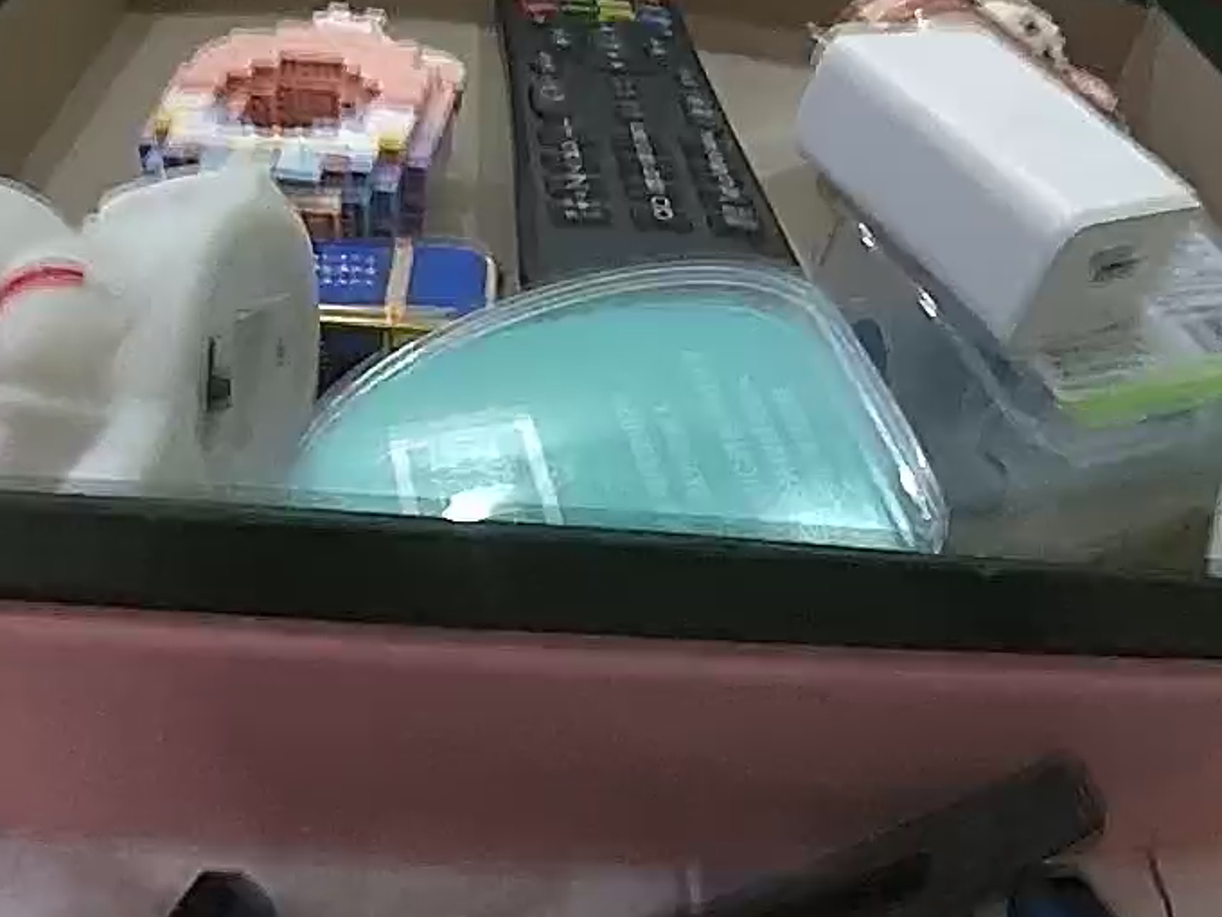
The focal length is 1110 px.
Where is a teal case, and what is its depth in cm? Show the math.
Pixel: (642, 430)
Endpoints: (362, 376), (903, 413)
Size in pixels = √((903 − 362)² + (413 − 376)²) = 542 px
True size ≈ 6.2 cm
Depth = focal length × true size ÷ size in pixels = 1110 × 6.2 ÷ 542 = 12.7 cm
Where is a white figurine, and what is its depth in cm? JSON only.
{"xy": [67, 304], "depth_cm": 9.6}
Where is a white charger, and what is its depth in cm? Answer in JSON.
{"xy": [1001, 178], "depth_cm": 13.2}
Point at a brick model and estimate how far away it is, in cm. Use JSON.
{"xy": [318, 97], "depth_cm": 16.8}
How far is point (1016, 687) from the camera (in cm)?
9.8
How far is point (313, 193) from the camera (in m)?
0.16
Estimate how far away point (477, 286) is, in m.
0.16
